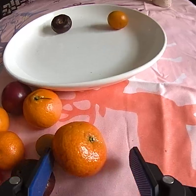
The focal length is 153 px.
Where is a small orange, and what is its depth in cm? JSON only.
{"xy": [117, 20], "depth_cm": 22.5}
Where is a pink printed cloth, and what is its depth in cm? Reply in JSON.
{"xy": [193, 111], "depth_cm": 14.5}
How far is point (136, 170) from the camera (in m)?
0.100
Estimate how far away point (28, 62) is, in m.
0.210
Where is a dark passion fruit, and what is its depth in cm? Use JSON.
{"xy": [61, 23], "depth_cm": 24.7}
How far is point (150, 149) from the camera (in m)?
0.130
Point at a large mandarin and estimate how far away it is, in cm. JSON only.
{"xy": [79, 148], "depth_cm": 10.2}
